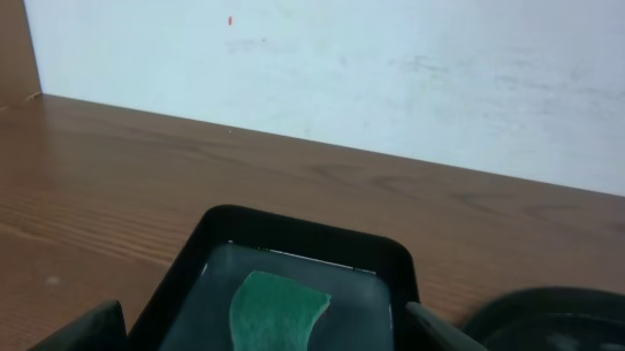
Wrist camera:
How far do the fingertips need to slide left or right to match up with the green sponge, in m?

0.013 m to the right

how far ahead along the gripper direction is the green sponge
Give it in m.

~0.136 m

